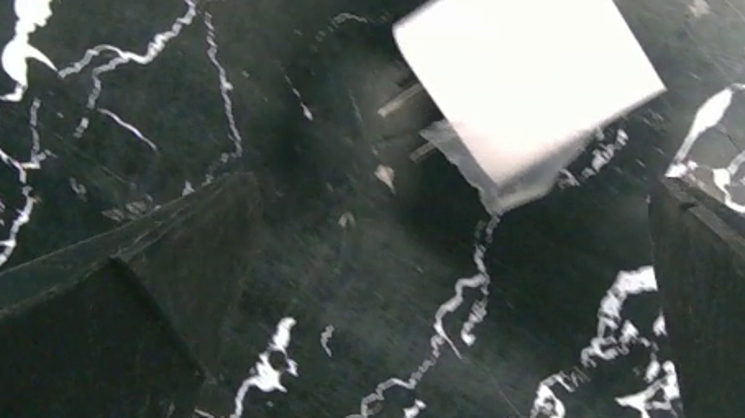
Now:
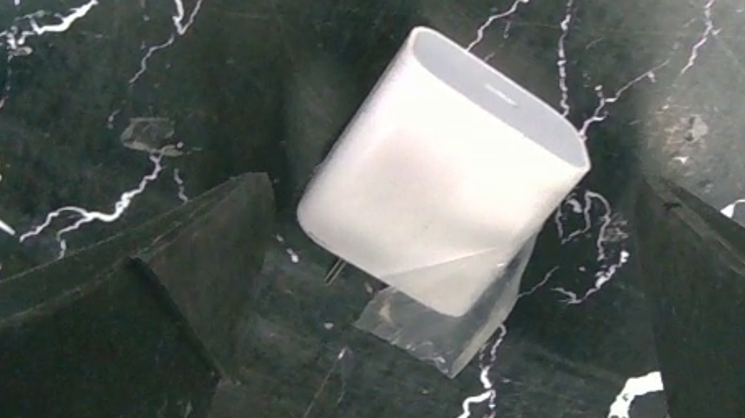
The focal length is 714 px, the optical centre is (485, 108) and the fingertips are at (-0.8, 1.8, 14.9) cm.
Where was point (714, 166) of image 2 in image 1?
[713, 46]
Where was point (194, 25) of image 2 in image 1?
out of view
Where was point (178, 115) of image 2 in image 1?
out of view
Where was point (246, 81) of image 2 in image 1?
out of view
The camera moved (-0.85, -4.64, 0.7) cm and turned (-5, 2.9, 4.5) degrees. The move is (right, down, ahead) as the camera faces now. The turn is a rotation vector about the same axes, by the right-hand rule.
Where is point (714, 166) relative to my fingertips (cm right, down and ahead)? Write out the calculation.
Same point in image 1: (713, 46)
Lens distortion: small
Without the rotation = (713, 46) rotated by (5, -2.9, -4.5) degrees = (668, -32)
Shift in y = -32 - 166 = -198 px
Pixels from centre = -32 - 108 = -140 px
Depth = (focal length · move down - pixels from centre · move ahead) / shift = (714 · (-4.64) - (-140) · 0.7) / (-198) = (-3312.96 - (-98)) / (-198) = -3214.96 / (-198) = 16.2 cm
Right of the camera = (x - centre x) · depth / focal length = (714 - 485) · 16.2 / 714 = 5.2 cm
Down from the camera = (y - centre y) · depth / focal length = (166 - 108) · 16.2 / 714 = 1.3 cm
Offset = (right, down, depth) - fingertips = (5.2, 1.3, 16.2) - (-0.8, 1.8, 14.9) = (6.0, -0.5, 1.3) cm
Is that point where the fingertips would close? no
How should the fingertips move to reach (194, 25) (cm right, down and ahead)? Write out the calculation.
Same point in image 1: out of view, so can't triangulate
Depth ≈ 14.9 cm
Right of the camera = (x - centre x) · depth / focal length = (194 - 485) · 14.9 / 714 = -6.1 cm
Down from the camera = (y - centre y) · depth / focal length = (25 - 108) · 14.9 / 714 = -1.7 cm
Offset = (right, down, depth) - fingertips = (-6.1, -1.7, 14.9) - (-0.8, 1.8, 14.9) = (-5.3, -3.5, 0.0) cm
Is that point where the fingertips would close? no
